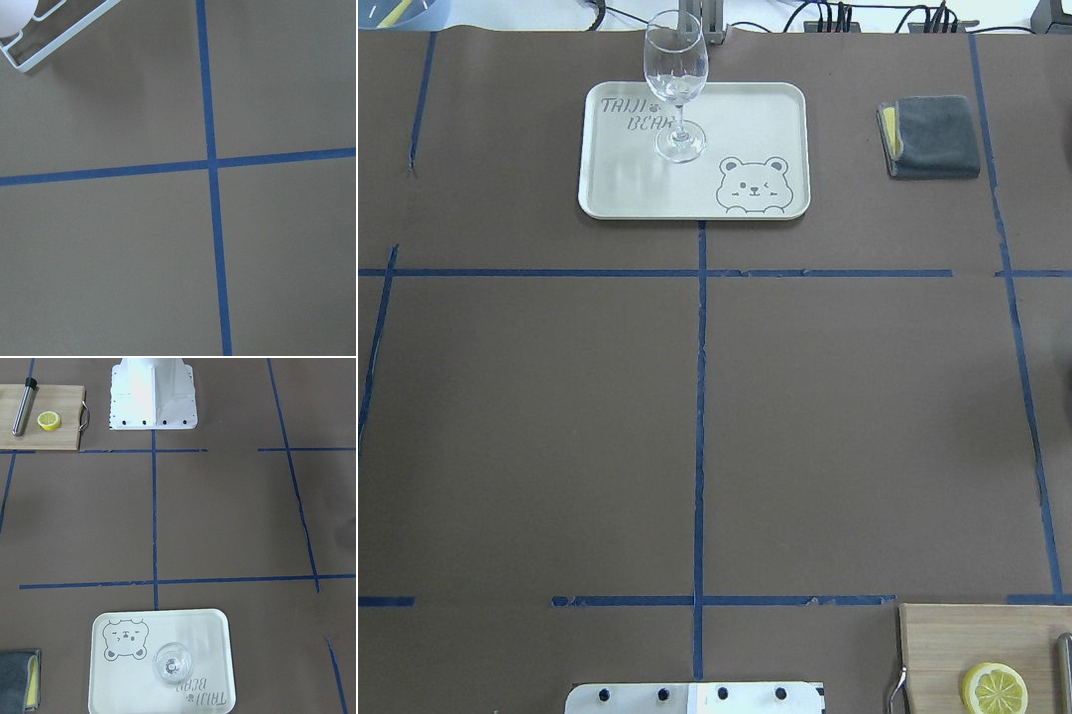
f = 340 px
[request] What's the range from the camera to the surface at (279, 294)?
[reply] That's 0.379 metres.
[request] Kindly provide the distance between the surface at (4, 137) and the surface at (279, 294).
[reply] They're about 0.365 metres apart.
[request] What's the distance from my viewpoint to the surface at (192, 320)?
[reply] Roughly 0.385 metres from the viewpoint.
[request] Where along the depth axis is the surface at (178, 63), counting from the camera?
[reply] It's roughly 0.408 metres from the lens.
[request] camera to the surface at (139, 297) distance pls
[reply] Roughly 0.393 metres from the viewpoint.
[request] How far back from the lens is the surface at (81, 235)?
[reply] 0.404 metres.
